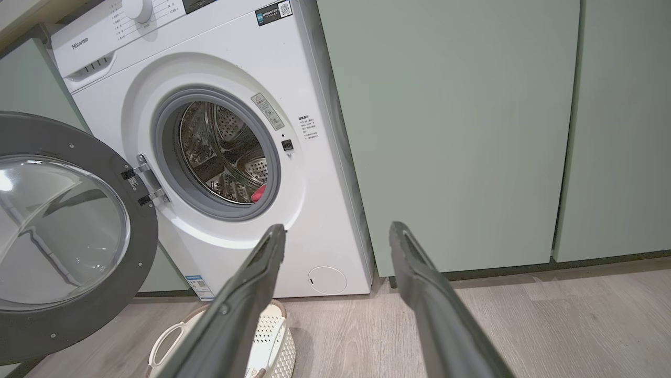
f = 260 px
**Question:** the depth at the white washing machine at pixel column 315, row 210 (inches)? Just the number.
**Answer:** 25.1

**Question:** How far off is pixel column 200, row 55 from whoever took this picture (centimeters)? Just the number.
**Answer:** 51.1

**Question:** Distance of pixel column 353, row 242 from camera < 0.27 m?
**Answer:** No

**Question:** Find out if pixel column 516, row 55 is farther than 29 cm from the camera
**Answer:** Yes

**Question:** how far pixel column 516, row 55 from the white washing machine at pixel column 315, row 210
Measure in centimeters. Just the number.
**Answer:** 51.0

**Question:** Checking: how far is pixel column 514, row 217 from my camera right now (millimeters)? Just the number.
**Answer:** 575

